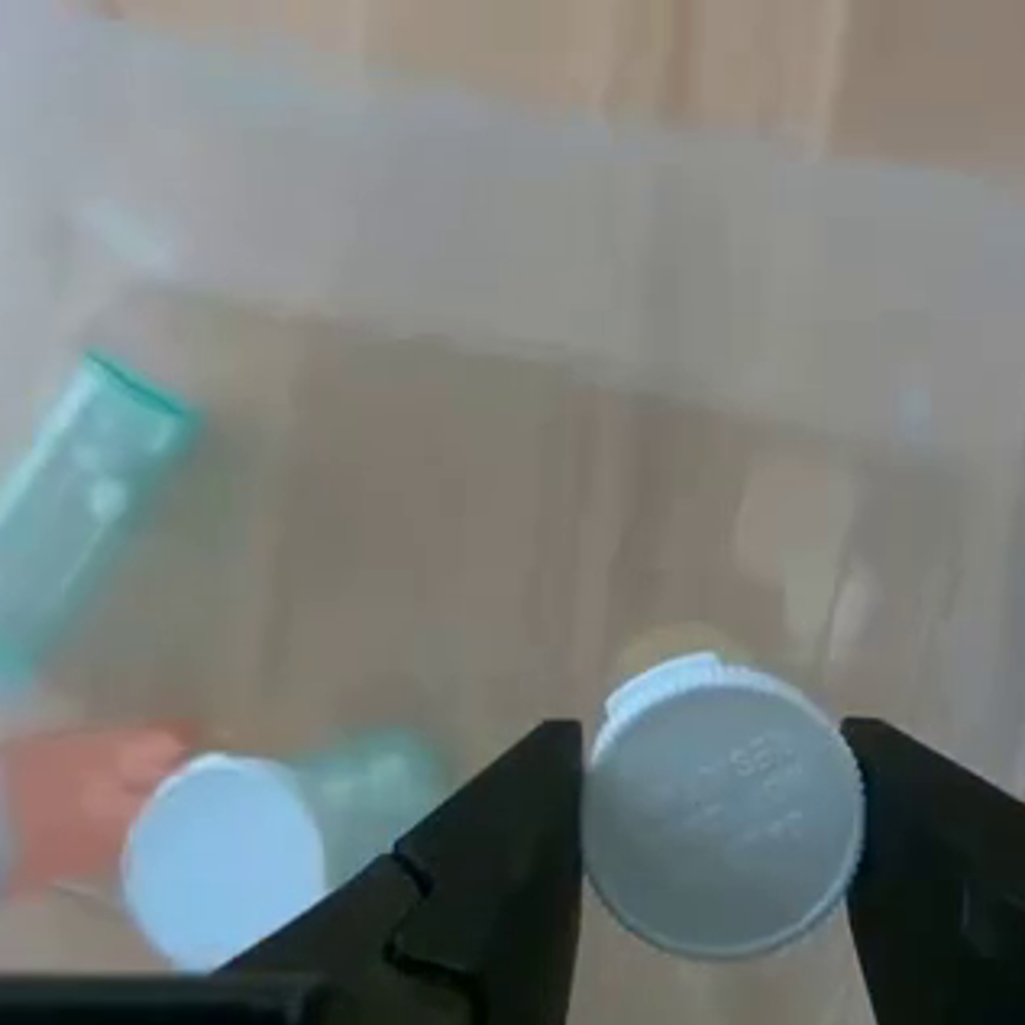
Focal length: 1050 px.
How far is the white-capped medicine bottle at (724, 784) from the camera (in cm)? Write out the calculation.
Real size ~ 2.8 cm
Edge pixels: (724, 661), (724, 958)
Size in the image = 958 - 661 = 297 px
Distance from the camera = focal length * real size / size in the image = 1050 * 2.8 / 297 = 9.9 cm
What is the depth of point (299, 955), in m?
0.060
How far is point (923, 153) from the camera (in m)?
0.189
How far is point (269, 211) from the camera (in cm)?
20.0
